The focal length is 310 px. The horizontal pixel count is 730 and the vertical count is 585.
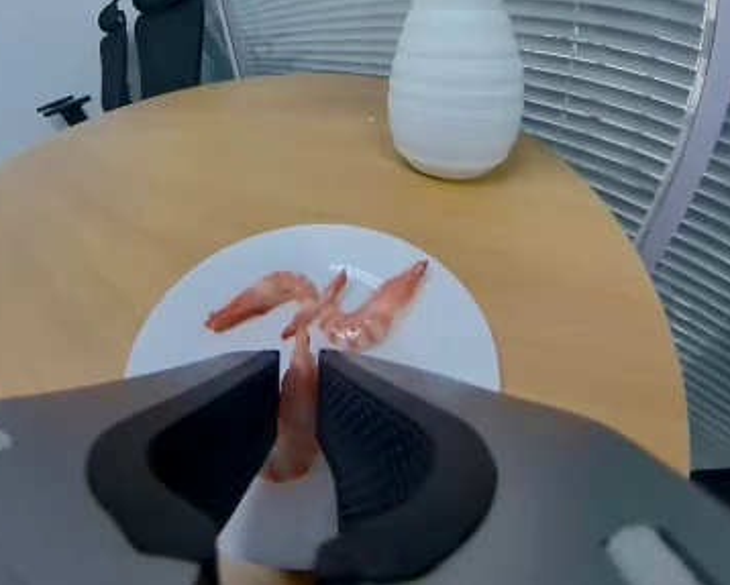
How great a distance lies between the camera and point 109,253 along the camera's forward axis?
175 mm

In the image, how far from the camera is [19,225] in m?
0.197

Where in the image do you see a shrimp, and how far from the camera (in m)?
[292, 424], 0.112 m

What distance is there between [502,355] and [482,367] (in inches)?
0.79

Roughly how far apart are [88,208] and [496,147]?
358mm

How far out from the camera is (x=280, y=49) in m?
0.598

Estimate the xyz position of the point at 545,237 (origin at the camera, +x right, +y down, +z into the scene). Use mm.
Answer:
(111, -28, 182)

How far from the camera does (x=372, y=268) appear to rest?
0.508 feet

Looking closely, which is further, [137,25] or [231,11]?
[137,25]

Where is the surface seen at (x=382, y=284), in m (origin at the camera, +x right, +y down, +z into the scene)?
(0.008, -0.004, 0.146)

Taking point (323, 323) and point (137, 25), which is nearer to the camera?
point (323, 323)

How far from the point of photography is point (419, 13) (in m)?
0.148

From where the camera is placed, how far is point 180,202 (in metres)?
0.214

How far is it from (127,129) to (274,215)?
436mm

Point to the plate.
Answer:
[470, 347]

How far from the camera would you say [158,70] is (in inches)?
30.26

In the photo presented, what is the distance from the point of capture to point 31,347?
12.3cm

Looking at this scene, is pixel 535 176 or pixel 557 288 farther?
pixel 535 176

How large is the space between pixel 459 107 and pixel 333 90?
32.2 centimetres
